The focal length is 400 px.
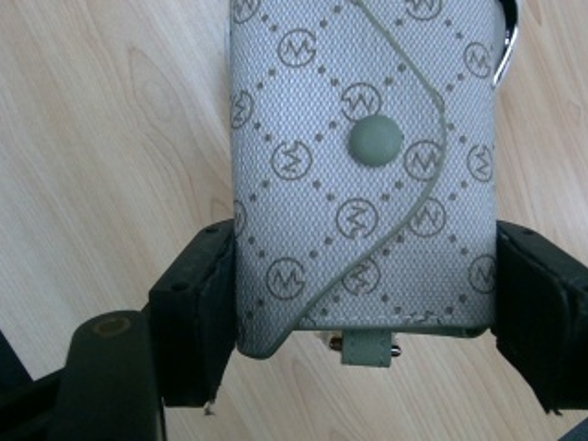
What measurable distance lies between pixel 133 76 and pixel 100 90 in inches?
0.79

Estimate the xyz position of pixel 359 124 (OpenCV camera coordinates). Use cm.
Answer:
(1.3, -1.9, 7.6)

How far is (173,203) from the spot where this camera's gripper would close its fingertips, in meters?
0.16

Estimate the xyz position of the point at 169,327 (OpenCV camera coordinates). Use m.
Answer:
(-0.020, 0.017, 0.067)

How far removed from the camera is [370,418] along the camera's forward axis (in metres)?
0.28

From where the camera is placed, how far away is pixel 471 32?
0.256 feet

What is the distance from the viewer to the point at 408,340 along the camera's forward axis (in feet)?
0.92

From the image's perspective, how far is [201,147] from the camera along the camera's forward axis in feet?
0.82

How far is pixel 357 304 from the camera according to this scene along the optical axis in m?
0.07

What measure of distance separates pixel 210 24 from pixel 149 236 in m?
0.13

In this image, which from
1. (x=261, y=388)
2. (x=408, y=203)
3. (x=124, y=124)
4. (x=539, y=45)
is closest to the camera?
(x=408, y=203)

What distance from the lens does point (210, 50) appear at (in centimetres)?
24.7

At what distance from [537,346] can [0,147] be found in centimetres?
26.6

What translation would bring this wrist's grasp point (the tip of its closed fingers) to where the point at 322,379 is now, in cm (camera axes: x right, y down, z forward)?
(0.1, 10.1, 15.9)

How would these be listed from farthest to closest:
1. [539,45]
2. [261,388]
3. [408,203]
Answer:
[539,45]
[261,388]
[408,203]

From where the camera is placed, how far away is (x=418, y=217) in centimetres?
7.6

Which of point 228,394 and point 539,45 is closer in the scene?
point 228,394

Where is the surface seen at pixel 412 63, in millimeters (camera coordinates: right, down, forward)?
(23, -31, 77)

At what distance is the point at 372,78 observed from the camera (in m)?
0.08

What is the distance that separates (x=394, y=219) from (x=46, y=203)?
0.736 ft

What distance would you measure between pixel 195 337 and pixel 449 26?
0.248 ft

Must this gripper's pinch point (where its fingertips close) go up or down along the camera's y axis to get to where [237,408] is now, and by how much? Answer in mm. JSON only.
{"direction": "down", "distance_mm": 115}

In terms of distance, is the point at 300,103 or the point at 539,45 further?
the point at 539,45

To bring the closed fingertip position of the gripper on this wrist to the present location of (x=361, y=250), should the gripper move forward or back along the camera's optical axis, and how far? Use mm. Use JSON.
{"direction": "back", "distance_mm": 36}

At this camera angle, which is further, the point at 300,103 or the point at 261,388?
the point at 261,388

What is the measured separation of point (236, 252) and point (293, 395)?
0.707 ft

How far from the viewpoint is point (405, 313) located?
0.247 feet
